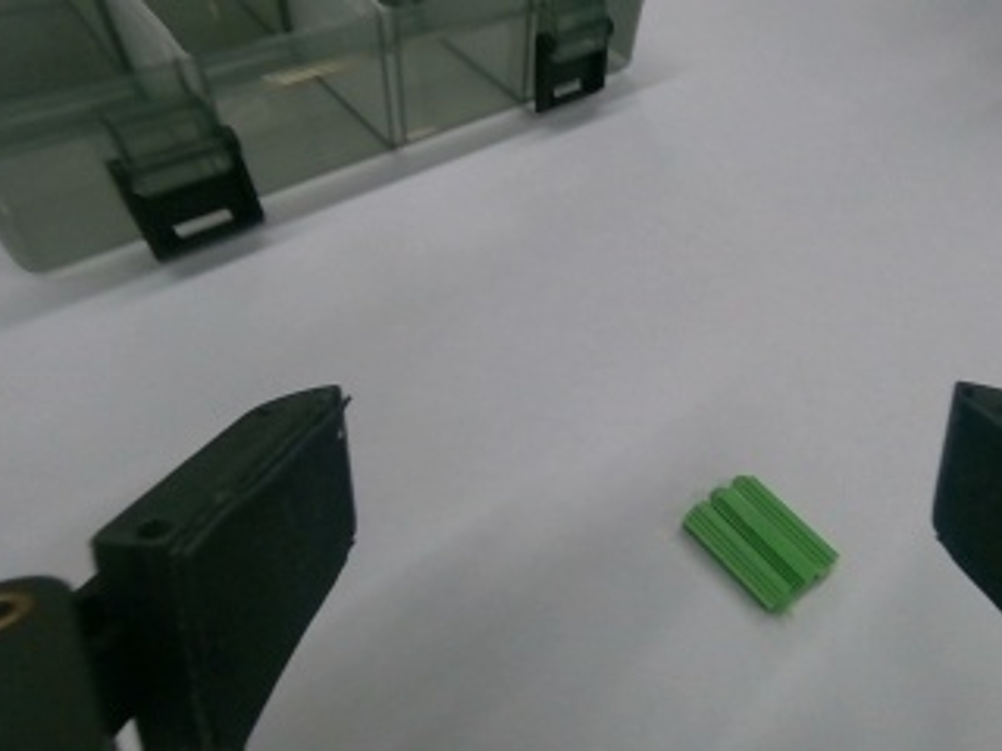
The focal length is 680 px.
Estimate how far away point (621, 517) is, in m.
0.141
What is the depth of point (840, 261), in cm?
20.1
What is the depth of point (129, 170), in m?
0.144
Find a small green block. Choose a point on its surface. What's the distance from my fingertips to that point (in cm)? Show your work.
Where the fingertips would meet: at (631, 420), depth ≈ 11.4 cm
Small green block: at (768, 549), depth ≈ 13.7 cm
Forward = object depth - fingertip depth = 13.7 - 11.4 = 2.3 cm
Right of the fingertips ≈ 3.0 cm
Down from the fingertips ≈ 2.8 cm
Distance = sqrt(forward^2 + right^2 + down^2) = sqrt(2.3^2 + 3.0^2 + 2.8^2) = 4.7 cm
